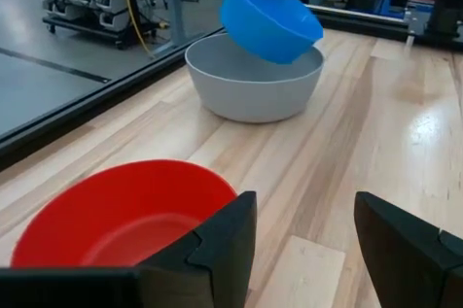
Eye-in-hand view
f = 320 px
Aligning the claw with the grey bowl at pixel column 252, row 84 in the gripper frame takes 38 mm left and 14 mm up.
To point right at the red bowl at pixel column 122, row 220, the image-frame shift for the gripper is down.
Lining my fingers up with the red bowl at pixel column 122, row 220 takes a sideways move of 121 mm left.
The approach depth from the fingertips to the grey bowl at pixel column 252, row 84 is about 231 mm.
